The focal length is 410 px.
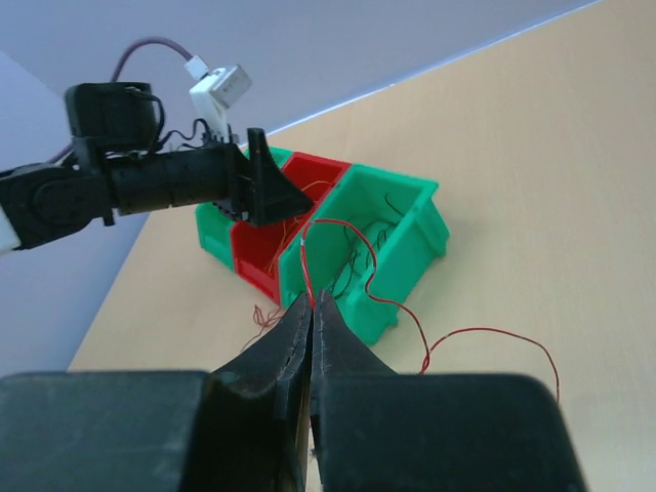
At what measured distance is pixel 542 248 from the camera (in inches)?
14.58

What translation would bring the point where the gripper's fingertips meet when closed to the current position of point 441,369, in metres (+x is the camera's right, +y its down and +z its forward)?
(0.103, 0.086, 0.205)

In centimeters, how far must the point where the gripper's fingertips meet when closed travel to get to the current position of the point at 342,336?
5.1

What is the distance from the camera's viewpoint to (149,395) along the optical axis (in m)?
0.033

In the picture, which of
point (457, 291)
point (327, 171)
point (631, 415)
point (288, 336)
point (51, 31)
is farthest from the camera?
point (51, 31)

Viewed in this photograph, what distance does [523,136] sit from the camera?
45.9 cm

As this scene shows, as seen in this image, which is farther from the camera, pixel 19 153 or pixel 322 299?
pixel 19 153

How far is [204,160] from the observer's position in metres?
0.394

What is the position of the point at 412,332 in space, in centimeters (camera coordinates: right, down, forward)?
(7.9, 8.0, 39.0)

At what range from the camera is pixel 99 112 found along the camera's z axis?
340mm

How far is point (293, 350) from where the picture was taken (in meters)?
0.091

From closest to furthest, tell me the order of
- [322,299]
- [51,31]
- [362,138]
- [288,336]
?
[288,336]
[322,299]
[362,138]
[51,31]

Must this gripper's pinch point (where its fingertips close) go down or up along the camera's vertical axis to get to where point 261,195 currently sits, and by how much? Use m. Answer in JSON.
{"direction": "up", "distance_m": 0.073}

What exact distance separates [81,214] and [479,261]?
36.0cm

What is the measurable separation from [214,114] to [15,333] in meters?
0.595

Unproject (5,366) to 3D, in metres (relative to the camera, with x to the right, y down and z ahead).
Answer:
(-0.546, 0.197, 0.673)

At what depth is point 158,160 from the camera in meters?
0.377

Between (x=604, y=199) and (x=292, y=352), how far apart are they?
1.266 ft

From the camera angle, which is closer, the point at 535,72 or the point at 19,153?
the point at 535,72

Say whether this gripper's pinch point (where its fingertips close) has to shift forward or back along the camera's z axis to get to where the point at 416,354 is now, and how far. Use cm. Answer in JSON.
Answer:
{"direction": "forward", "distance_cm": 22.6}

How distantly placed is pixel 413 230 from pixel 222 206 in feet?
0.656

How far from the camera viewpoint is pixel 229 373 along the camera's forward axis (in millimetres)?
73

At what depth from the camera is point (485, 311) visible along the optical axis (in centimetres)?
36.4

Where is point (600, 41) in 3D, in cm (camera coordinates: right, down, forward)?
(32.6, -25.1, 48.3)

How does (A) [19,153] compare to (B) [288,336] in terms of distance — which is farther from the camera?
(A) [19,153]

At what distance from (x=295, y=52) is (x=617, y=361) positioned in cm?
61.3

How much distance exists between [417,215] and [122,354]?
20.23 inches
